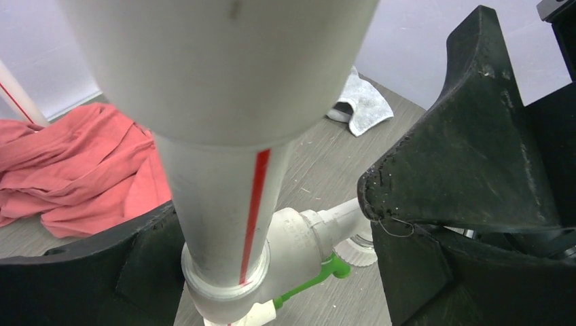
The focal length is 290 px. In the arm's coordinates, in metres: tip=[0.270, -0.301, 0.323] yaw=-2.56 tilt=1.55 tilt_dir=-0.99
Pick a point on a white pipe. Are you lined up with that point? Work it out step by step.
White pipe: at (13, 93)
Spot straight below the gripper: (256, 322)
Gap right in the picture ≈ -0.337 m
Gap up in the picture ≈ 0.230 m
Picture right, in the arm's axes = (cos(yaw), sin(yaw)) = (cos(-2.56), sin(-2.56)) = (-0.836, -0.549)
Picture up, in the arm's axes = (-sin(yaw), cos(yaw)) = (0.549, -0.836)
Move = gap right * picture right + gap up * picture up = -0.337 * (-0.836, -0.549) + 0.230 * (0.549, -0.836) = (0.408, -0.007) m
Goal = tip + move = (0.270, -0.301) + (0.408, -0.007) = (0.678, -0.308) m
Length of the move = sqrt(0.408^2 + (-0.007)^2) = 0.408 m
Lined up (within 0.02 m)? 0.408 >= 0.02, so no
